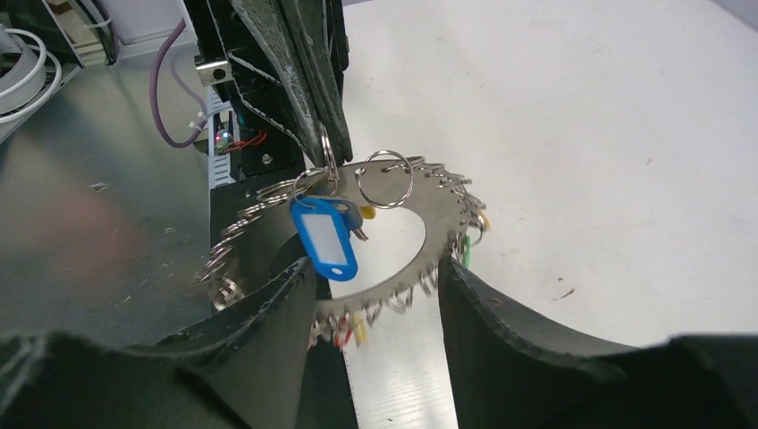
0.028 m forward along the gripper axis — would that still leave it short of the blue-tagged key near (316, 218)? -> No
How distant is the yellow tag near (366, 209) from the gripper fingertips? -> 0.023 m
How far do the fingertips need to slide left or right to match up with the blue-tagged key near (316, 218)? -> Left by 0.024 m
